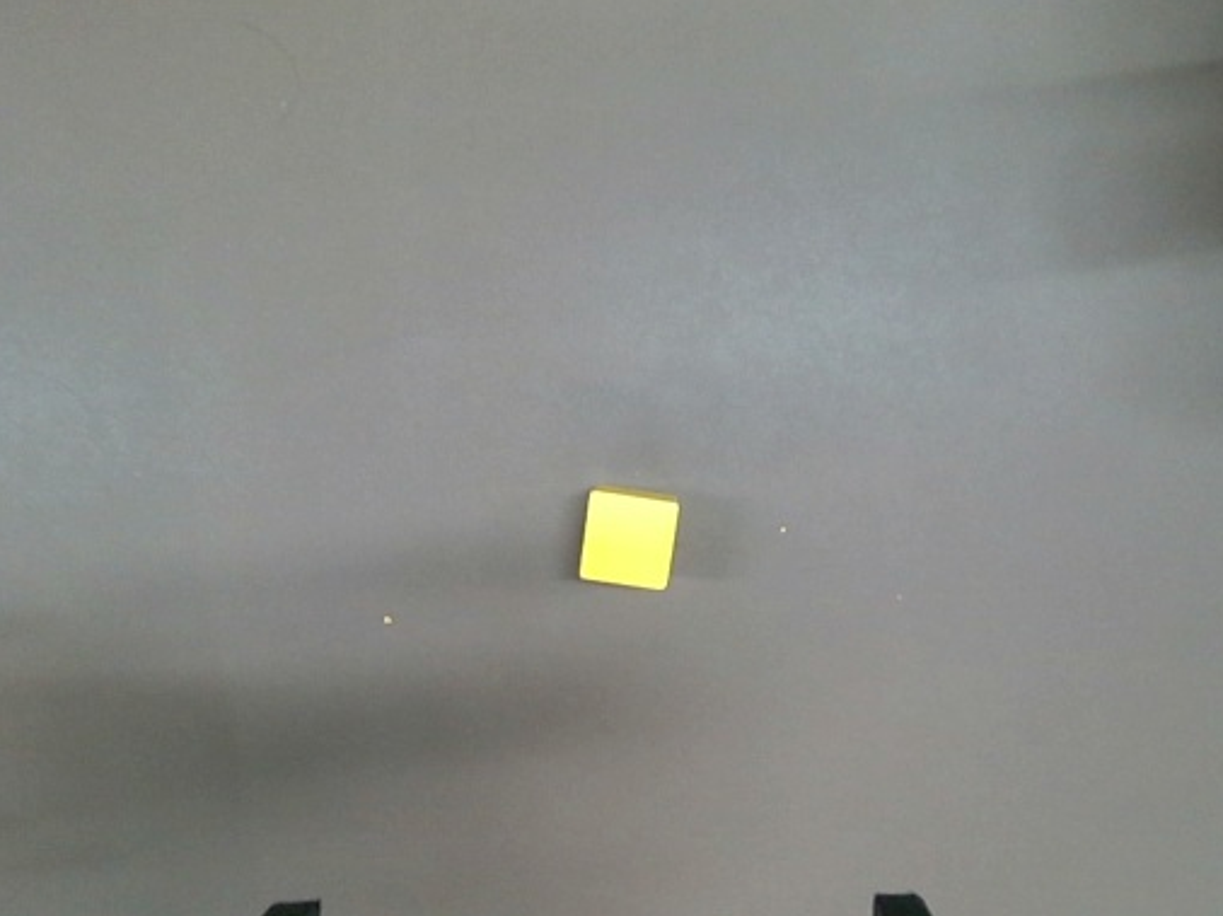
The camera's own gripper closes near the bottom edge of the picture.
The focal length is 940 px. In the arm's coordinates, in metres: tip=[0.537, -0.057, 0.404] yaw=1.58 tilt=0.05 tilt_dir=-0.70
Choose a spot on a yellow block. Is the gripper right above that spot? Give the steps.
Yellow block: pixel (629, 540)
Spot straight below the gripper: (654, 584)
Error right in the image ≈ -0.013 m
Error up in the image ≈ 0.025 m
Image right, in the arm's axes = (cos(yaw), sin(yaw)) = (cos(1.58), sin(1.58)) = (-0.009, 1.000)
Image up, in the arm's axes = (-sin(yaw), cos(yaw)) = (-1.000, -0.009)
Move = error right × image right + error up × image up = -0.013 × (-0.009, 1.000) + 0.025 × (-1.000, -0.009) = (-0.025, -0.013) m
Target = tip + move = (0.537, -0.057) + (-0.025, -0.013) = (0.512, -0.070) m
Length of the move = √((-0.025)² + (-0.013)²) = 0.028 m
Lined up (within 0.02 m)? 0.028 ≥ 0.02, so no
